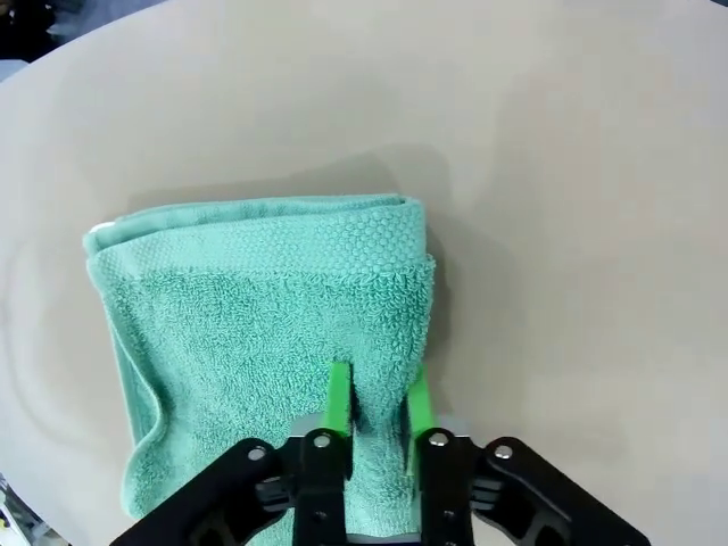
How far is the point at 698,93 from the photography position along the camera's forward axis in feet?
0.354

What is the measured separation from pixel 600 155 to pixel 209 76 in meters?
0.168

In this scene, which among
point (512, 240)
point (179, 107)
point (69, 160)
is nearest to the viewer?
point (512, 240)

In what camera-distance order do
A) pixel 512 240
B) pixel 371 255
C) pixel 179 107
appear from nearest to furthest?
pixel 371 255 → pixel 512 240 → pixel 179 107

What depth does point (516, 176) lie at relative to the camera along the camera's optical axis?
0.458 ft

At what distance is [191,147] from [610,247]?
185 millimetres

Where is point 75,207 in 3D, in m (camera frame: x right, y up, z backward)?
(-0.183, 0.047, -0.212)

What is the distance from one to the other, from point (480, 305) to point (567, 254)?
3.9 cm

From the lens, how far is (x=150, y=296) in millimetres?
166

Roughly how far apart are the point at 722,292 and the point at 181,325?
9.06 inches

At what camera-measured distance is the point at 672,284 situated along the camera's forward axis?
0.425 feet

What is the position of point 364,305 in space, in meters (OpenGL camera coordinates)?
(0.000, -0.007, -0.132)

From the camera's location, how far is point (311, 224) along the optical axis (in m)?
0.131

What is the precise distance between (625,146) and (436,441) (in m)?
0.121

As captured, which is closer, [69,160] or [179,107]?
[179,107]

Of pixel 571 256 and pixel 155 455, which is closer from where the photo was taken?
pixel 571 256

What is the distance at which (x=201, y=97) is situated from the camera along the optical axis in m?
0.168

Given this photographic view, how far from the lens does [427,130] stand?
145mm

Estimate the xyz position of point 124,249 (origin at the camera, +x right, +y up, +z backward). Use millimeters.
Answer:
(-107, 14, -161)

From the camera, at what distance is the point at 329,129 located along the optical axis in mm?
155

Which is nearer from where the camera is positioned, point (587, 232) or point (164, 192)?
point (587, 232)

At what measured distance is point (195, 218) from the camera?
15.5 centimetres

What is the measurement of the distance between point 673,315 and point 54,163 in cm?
35.3
